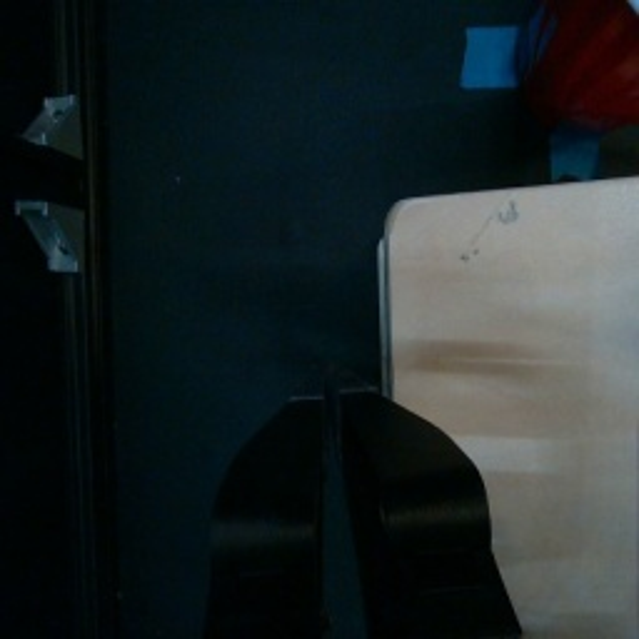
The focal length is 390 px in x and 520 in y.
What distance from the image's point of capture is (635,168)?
8.26 inches

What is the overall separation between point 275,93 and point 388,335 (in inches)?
6.12

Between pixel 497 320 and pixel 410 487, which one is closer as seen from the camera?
pixel 410 487

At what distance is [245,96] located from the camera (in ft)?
0.77

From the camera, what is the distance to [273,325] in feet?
0.78

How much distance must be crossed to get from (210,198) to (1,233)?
108mm

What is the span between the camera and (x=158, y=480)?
0.830ft

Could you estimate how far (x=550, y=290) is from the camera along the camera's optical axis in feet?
0.40

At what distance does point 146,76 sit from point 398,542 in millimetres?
256

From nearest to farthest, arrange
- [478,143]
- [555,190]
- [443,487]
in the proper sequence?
[443,487] < [555,190] < [478,143]

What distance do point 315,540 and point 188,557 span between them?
8.65 inches

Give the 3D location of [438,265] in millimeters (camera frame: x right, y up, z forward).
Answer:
(38, 13, 126)

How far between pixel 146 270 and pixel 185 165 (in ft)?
0.18

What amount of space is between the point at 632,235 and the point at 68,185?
27.1 cm

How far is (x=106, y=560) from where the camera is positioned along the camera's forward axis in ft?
0.82

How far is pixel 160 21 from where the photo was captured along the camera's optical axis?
23.9 centimetres

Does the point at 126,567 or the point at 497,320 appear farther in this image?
the point at 126,567

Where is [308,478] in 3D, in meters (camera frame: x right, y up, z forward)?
(-0.002, -0.023, 0.077)

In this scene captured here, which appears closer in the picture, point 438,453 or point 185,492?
point 438,453

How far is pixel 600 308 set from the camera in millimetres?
121

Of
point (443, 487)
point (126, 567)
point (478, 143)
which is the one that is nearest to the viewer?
point (443, 487)

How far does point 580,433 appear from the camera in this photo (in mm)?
123

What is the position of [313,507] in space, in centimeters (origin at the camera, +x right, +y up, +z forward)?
(-0.1, -2.6, 7.1)
